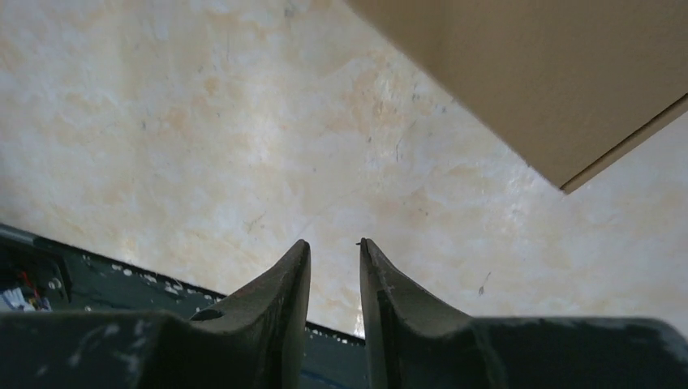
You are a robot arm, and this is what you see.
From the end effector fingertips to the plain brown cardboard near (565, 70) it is 124 millimeters.
